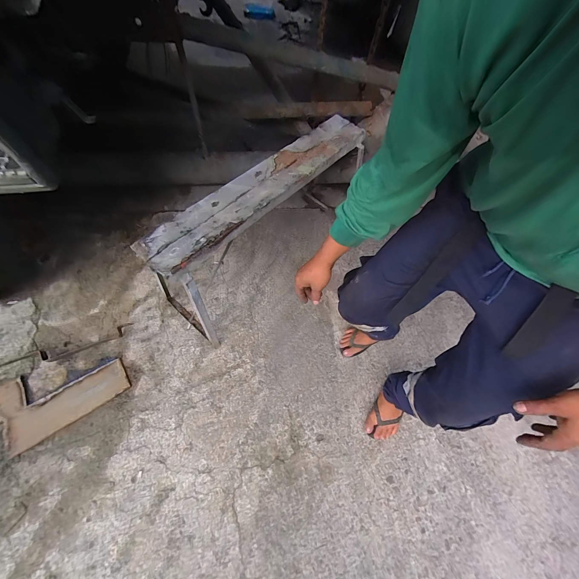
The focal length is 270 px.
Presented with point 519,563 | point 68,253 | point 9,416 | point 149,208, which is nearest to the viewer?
point 519,563

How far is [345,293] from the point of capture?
700mm

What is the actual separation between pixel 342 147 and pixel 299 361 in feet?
2.93

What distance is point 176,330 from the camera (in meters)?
1.17

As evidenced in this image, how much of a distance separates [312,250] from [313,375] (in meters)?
0.66

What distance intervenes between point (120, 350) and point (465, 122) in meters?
1.30

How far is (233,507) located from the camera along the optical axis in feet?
2.85

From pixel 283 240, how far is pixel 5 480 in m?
1.39

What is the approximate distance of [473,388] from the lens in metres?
0.51

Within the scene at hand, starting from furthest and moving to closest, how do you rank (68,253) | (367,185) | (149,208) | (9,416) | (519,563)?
(149,208) → (68,253) → (9,416) → (519,563) → (367,185)

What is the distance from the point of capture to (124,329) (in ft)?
3.85

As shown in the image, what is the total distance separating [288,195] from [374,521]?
43.81 inches

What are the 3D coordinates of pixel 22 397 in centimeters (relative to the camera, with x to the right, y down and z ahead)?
(-100.9, 40.9, 102.8)

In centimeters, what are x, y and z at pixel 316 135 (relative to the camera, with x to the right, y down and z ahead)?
(11.3, -63.2, 111.8)

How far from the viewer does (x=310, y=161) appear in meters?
1.03

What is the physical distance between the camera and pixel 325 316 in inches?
48.00

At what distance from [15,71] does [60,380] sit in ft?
3.26

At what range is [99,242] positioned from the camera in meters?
1.48

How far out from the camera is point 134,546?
2.714 feet

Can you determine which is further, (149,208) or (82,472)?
(149,208)

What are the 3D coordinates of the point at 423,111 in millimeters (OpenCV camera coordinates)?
(132, -175, 268)

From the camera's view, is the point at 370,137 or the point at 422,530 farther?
the point at 370,137
